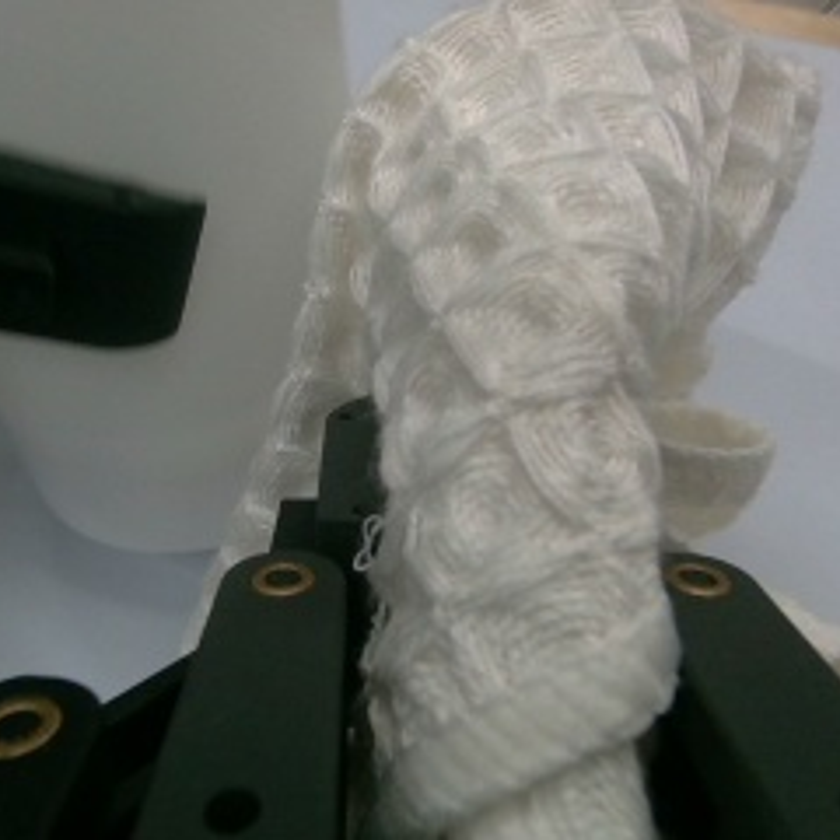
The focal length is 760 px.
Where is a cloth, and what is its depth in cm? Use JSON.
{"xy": [537, 351], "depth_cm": 6.6}
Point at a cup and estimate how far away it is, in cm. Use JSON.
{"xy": [117, 159], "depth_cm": 11.0}
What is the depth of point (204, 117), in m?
0.112
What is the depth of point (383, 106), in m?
0.089
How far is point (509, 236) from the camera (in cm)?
7.2
